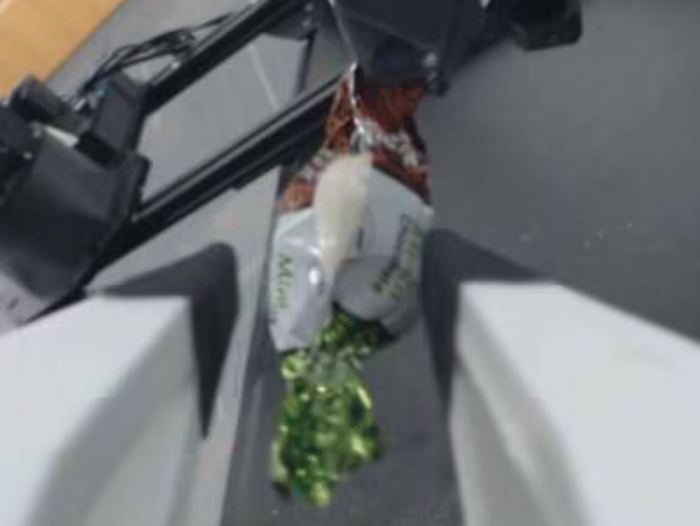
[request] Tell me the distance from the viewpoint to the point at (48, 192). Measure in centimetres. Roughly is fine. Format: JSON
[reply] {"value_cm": 76}
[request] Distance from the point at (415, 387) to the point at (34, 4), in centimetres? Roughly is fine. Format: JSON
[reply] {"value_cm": 354}
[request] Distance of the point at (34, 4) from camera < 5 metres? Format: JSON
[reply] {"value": true}
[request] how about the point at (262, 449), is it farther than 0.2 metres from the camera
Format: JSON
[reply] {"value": true}
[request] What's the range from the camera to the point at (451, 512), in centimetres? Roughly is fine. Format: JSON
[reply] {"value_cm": 40}
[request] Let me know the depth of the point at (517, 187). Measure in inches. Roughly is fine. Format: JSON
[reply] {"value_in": 20}
